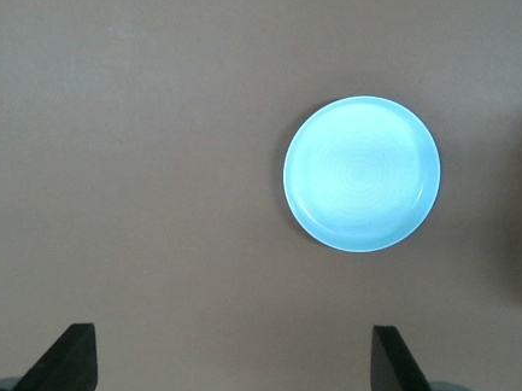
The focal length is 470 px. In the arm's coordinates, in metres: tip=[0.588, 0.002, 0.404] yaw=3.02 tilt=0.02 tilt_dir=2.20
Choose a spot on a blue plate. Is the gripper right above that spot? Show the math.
Blue plate: pixel (362, 169)
Where the gripper would land: (250, 192)
Gap right in the picture ≈ 0.135 m
Gap up in the picture ≈ 0.027 m
Picture right, in the arm's axes = (cos(yaw), sin(yaw)) = (cos(3.02), sin(3.02)) = (-0.993, 0.121)
Picture up, in the arm's axes = (-sin(yaw), cos(yaw)) = (-0.121, -0.993)
Move = gap right × picture right + gap up × picture up = 0.135 × (-0.993, 0.121) + 0.027 × (-0.121, -0.993) = (-0.137, -0.010) m
New position = tip + move = (0.588, 0.002) + (-0.137, -0.010) = (0.451, -0.008) m
Distance to move = √((-0.137)² + (-0.010)²) = 0.137 m
Lined up (within 0.02 m)? 0.137 ≥ 0.02, so no
